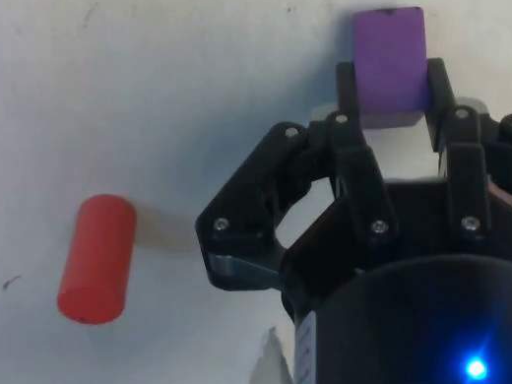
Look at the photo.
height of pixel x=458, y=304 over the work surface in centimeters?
16.9 centimetres
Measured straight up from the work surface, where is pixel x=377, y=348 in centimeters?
17.5 centimetres
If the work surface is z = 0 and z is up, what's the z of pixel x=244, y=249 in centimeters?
12.7 centimetres
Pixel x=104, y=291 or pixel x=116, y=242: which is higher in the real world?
pixel x=104, y=291
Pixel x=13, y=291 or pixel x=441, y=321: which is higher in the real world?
pixel x=441, y=321
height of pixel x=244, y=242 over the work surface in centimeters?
12.7 centimetres
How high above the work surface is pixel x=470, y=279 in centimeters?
16.4 centimetres
